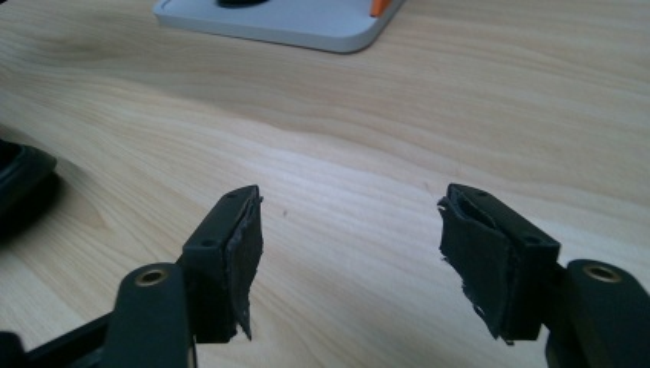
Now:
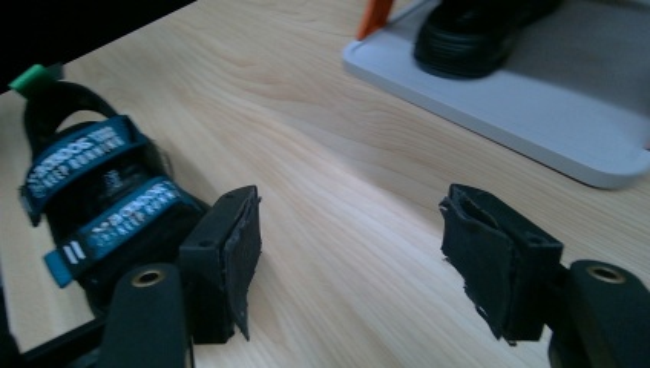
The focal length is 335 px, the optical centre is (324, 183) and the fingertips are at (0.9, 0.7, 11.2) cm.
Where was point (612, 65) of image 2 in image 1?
out of view
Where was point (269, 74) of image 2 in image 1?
[90, 43]
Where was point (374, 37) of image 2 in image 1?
out of view
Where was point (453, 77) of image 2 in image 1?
[244, 5]
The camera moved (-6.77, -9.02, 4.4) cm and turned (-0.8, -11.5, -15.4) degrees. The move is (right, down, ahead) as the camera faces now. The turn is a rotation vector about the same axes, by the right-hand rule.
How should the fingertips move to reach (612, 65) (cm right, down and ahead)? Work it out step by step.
Match in image 1: out of view, so can't triangulate
Depth ≈ 24.4 cm
Right of the camera ≈ 21.2 cm
Down from the camera ≈ -8.7 cm
Offset = (right, down, depth) − fingertips = (21.2, -8.7, 24.4) − (0.9, 0.7, 11.2) = (20.3, -9.4, 13.2) cm
Between the fingers? no
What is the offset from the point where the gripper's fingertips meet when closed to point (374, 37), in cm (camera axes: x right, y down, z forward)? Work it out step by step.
Match in image 1: out of view, so can't triangulate
Depth ≈ 32.1 cm
Right of the camera ≈ 4.9 cm
Down from the camera ≈ -14.1 cm
Offset = (right, down, depth) − fingertips = (4.9, -14.1, 32.1) − (0.9, 0.7, 11.2) = (4.0, -14.8, 20.9) cm
Between the fingers? no
